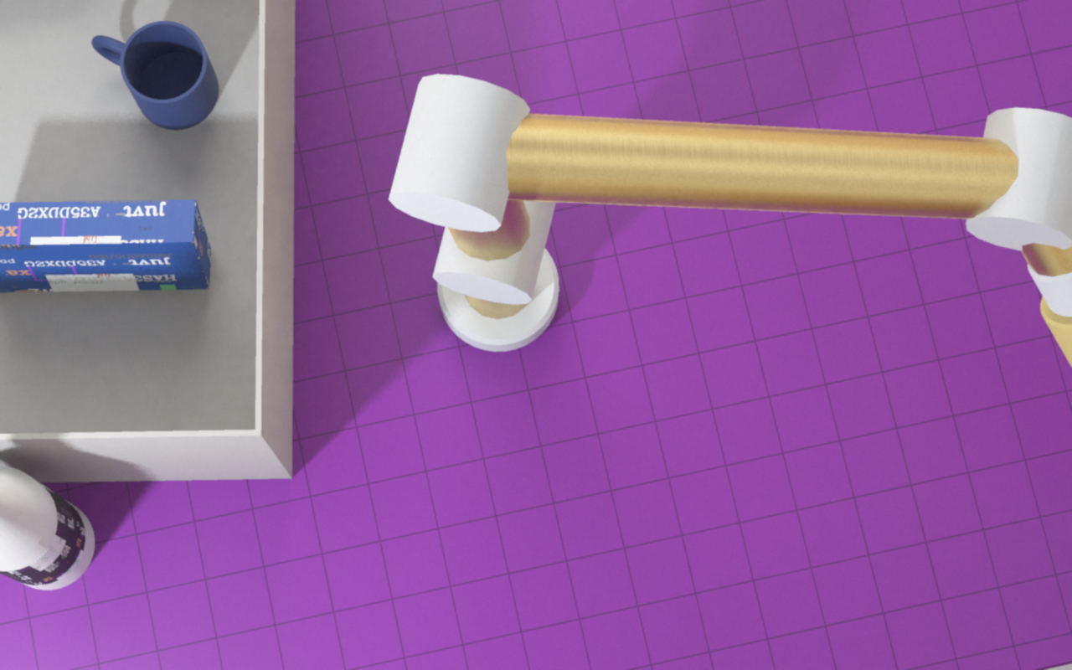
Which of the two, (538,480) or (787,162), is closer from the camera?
(787,162)

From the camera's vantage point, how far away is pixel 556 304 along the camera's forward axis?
187.6 cm

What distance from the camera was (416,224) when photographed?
1.91 meters

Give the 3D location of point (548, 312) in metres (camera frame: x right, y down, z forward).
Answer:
(0.011, -0.019, 1.861)

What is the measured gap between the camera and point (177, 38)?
6.228ft

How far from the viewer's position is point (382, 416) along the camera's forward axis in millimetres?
1875

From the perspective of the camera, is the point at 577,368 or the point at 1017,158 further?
the point at 577,368

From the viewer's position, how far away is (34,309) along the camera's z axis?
1891 millimetres

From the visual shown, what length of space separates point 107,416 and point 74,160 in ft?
0.75

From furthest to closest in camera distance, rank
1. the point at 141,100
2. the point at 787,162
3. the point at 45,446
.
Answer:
the point at 141,100 → the point at 45,446 → the point at 787,162

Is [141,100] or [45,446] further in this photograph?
[141,100]

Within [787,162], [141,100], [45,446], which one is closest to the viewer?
[787,162]

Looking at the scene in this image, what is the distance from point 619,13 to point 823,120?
0.665 ft

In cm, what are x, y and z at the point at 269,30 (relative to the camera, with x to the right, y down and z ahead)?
(-21.0, -24.0, 174.6)

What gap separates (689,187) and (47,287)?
0.63 meters

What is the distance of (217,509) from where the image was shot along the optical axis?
1.86 m

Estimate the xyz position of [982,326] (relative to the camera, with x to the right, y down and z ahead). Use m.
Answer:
(0.382, -0.008, 1.893)

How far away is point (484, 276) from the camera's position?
1.66m

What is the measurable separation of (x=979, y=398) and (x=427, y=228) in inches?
19.42

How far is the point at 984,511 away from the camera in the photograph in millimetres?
1860

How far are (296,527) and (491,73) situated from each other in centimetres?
43.1

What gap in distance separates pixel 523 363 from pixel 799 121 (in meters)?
0.32

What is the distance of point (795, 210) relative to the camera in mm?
1577
